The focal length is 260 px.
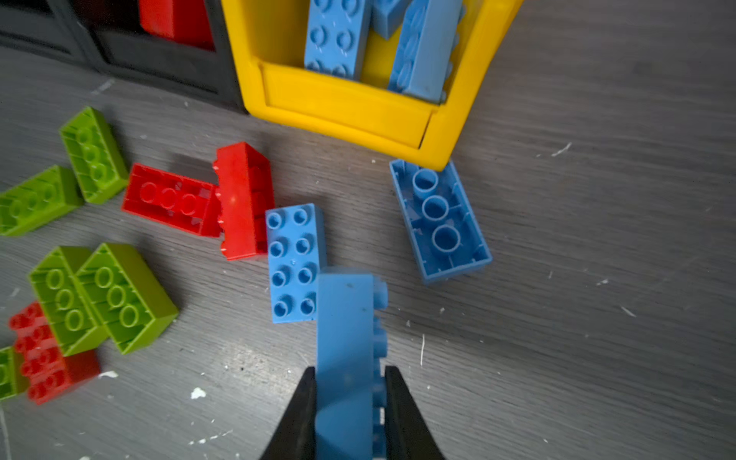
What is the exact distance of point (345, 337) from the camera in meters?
0.076

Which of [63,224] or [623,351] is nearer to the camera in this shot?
[623,351]

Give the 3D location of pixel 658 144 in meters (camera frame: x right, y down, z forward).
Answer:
(0.169, -0.046, 0.142)

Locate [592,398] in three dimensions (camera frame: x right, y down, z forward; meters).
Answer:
(0.128, 0.083, 0.137)

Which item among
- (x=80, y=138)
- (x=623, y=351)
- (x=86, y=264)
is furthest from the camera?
(x=80, y=138)

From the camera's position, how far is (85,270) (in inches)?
6.88

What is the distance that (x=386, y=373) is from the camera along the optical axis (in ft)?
0.284

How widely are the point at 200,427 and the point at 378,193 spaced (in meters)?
0.188

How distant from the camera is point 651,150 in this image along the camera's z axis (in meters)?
0.143

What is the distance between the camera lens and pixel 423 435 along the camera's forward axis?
6.2 centimetres

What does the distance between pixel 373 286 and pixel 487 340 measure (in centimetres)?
10.8

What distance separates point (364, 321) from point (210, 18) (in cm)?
14.8

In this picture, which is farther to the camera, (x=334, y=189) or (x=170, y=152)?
(x=170, y=152)

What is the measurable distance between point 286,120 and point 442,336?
148 millimetres

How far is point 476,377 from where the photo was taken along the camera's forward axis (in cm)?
14.7

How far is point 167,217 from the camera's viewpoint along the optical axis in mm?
172

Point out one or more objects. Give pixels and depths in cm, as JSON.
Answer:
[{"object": "yellow bin", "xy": [346, 107], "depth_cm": 13.3}]

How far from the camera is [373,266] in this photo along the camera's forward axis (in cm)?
16.2
